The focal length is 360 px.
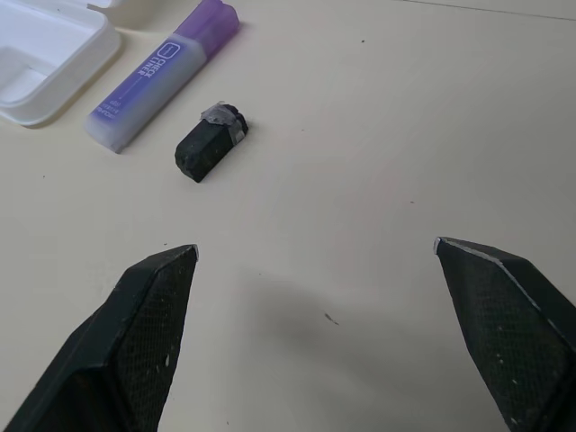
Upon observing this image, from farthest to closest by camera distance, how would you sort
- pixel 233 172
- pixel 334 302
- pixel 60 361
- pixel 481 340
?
1. pixel 233 172
2. pixel 334 302
3. pixel 481 340
4. pixel 60 361

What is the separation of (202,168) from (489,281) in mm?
137

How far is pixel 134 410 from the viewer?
61mm

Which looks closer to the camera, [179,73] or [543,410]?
[543,410]

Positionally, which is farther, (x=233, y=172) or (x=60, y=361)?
(x=233, y=172)

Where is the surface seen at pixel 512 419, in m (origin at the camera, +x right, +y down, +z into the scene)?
(0.045, 0.040, 0.068)

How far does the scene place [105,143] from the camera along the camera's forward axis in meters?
0.20

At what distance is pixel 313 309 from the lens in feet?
0.43

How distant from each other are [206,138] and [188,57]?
0.07 m

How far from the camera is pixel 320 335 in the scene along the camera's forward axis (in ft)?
0.41

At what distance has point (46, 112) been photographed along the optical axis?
0.22 m

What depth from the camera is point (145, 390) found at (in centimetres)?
6.6

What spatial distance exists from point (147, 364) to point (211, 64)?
0.688 feet

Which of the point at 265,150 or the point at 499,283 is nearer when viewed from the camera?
the point at 499,283

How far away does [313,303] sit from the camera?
13.2 centimetres

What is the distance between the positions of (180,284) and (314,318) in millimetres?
58

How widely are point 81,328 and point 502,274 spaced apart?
0.08 metres

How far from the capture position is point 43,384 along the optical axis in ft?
0.18

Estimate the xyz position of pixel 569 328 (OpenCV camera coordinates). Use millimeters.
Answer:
(48, 19, 58)

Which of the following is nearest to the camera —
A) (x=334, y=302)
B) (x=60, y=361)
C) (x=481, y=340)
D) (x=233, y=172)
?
(x=60, y=361)

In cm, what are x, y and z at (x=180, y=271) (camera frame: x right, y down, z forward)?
(-2.5, 1.4, 8.9)

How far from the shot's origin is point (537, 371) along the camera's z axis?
62mm
